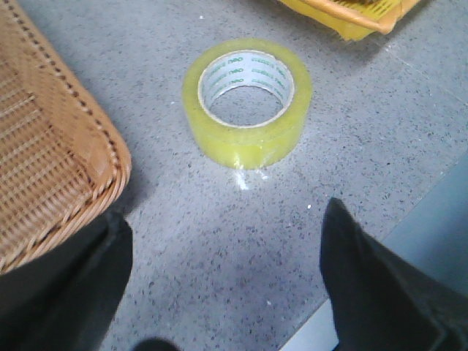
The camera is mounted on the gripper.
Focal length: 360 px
(1) If you cut the photo in half but wanted to keep the part of the brown wicker basket at (x=66, y=164), which half would you keep, left or right?
Solution: left
(2) Would the centre of the photo get closer to the brown wicker basket at (x=66, y=164) if the brown wicker basket at (x=66, y=164) were nudged slightly leftward?
Solution: no
